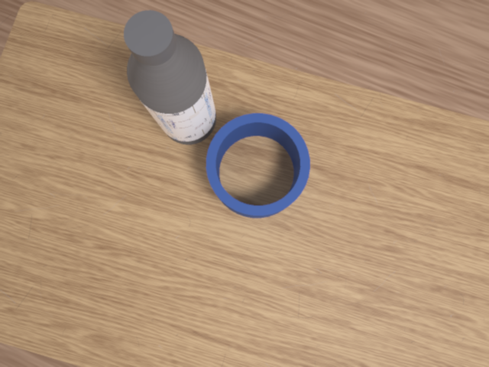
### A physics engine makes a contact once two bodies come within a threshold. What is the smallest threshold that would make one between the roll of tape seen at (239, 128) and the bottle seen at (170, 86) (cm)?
1.5 cm

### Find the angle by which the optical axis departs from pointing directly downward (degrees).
8 degrees

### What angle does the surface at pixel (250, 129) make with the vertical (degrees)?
0 degrees

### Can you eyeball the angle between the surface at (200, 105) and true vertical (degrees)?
0 degrees

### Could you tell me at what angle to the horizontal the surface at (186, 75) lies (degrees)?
65 degrees

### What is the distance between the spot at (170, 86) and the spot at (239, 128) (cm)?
10.3 cm

